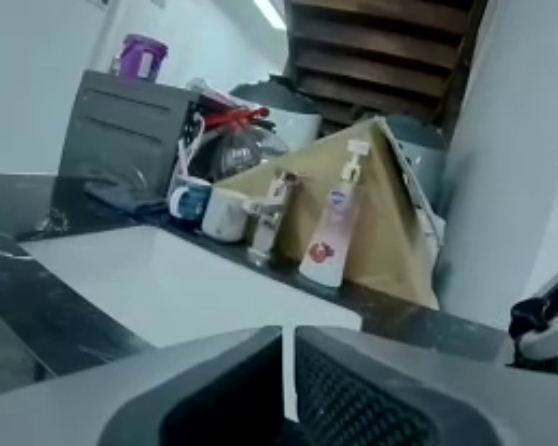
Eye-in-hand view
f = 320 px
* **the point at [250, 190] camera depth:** 0.668 m
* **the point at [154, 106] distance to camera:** 0.883 m
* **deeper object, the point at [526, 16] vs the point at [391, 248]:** the point at [526, 16]
